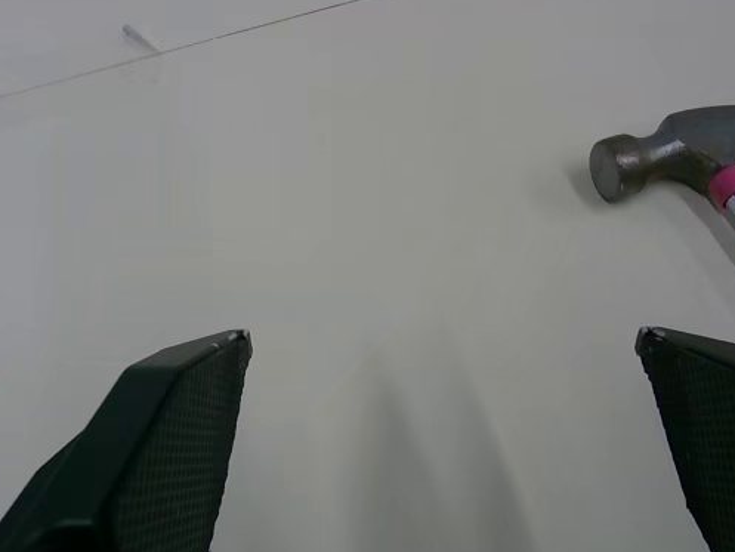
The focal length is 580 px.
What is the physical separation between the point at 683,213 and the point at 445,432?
0.11 meters

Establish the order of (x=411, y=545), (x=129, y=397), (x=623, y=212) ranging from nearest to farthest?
(x=129, y=397) < (x=411, y=545) < (x=623, y=212)

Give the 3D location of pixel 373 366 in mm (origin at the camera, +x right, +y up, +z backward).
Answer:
(2, -27, -176)

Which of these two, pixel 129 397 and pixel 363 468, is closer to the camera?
pixel 129 397

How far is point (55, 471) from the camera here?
61 millimetres

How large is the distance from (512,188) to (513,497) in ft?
0.35

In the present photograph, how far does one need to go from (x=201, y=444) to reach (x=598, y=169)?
158mm

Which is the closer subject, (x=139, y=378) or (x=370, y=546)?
(x=139, y=378)

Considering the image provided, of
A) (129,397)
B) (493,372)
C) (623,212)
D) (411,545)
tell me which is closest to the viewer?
(129,397)

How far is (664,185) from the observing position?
191 millimetres

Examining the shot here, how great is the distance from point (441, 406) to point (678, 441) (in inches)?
3.33

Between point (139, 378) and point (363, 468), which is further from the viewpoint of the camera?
point (363, 468)

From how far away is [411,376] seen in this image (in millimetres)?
172

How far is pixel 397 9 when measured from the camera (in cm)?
27.3

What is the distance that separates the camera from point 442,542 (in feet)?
0.48

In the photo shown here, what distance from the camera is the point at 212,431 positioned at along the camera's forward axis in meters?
0.09

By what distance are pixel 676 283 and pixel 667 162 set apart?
0.04 meters

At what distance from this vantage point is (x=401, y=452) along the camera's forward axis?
0.16 m

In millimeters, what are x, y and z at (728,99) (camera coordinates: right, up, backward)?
(135, 66, -211)

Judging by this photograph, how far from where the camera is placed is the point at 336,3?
0.930 ft

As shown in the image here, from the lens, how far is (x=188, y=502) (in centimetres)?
7.4

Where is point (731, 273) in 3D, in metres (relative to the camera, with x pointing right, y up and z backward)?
(0.113, 0.001, -0.172)

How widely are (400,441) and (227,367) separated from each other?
0.08 meters
